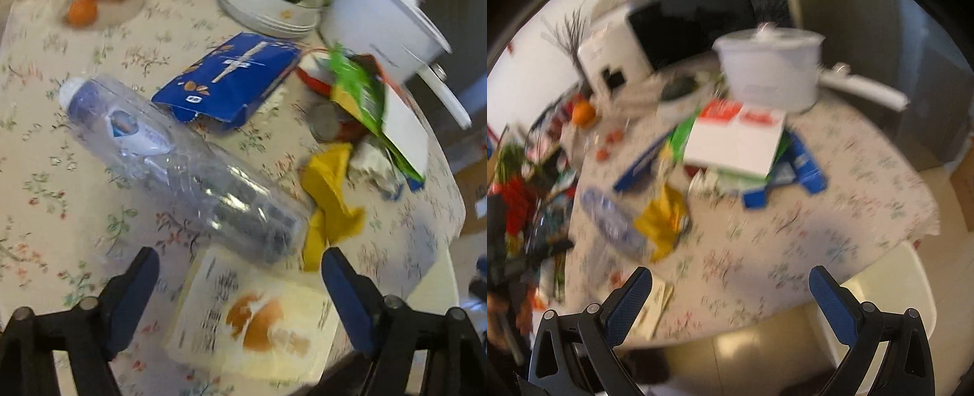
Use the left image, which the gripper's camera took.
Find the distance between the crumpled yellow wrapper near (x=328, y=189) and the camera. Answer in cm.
22.4 centimeters.

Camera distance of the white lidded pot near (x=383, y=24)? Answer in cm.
28.6 centimeters.

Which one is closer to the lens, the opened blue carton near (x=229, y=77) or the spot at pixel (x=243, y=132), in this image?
The opened blue carton near (x=229, y=77).

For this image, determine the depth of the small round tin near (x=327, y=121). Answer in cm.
27.2 centimeters.

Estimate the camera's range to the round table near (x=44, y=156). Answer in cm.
17.2 centimeters.

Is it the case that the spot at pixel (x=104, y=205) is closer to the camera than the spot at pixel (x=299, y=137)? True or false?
True.

